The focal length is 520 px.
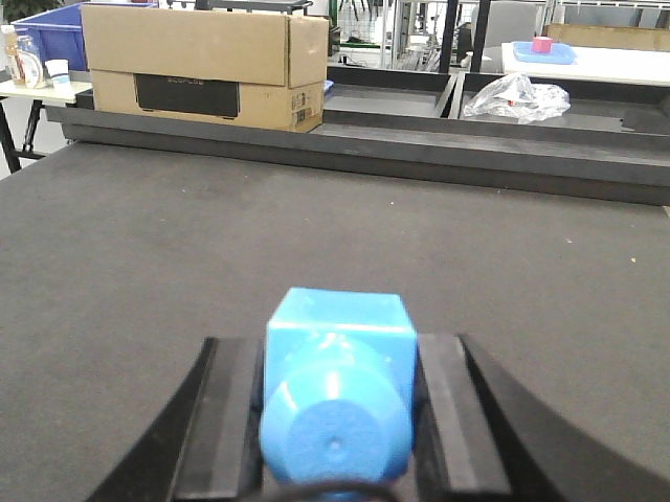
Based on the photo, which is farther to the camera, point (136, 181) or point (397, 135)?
point (397, 135)

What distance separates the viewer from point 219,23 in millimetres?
1028

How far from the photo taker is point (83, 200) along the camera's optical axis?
97.3 cm

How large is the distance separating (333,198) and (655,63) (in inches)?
74.14

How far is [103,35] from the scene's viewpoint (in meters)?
1.106

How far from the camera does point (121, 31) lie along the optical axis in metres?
1.091

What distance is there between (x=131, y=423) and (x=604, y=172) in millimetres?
865

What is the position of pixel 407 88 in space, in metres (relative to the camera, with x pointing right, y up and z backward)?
(0.276, 0.537, -1.911)

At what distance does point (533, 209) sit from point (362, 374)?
0.922 meters

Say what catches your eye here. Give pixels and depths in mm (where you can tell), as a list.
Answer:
- cardboard box (200, 63): 1078 mm
- conveyor belt (158, 241): 850 mm
- blue block (335, 397): 91 mm
- light blue tray (544, 58): 2167 mm
- crumpled clear plastic bag (518, 96)
- dark rail (419, 157): 1027 mm

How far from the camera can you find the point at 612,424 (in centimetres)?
54.0

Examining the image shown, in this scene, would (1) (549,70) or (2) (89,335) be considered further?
(1) (549,70)

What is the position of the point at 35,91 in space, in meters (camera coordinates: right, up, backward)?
(-0.963, 0.466, -1.709)

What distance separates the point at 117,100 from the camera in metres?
1.174

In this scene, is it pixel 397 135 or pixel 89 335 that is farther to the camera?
pixel 397 135

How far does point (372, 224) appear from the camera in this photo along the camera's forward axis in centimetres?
90.1

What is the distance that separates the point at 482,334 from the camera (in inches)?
25.81
